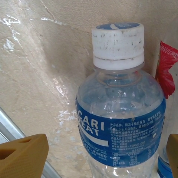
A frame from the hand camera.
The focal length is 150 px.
the metal rail @ (3, 118) offset from gripper (L/R) (cm; positive means left) = 10.4
forward distance from the gripper tips along the gripper's pointing direction to the metal rail @ (3, 118) (cm) = 4.6
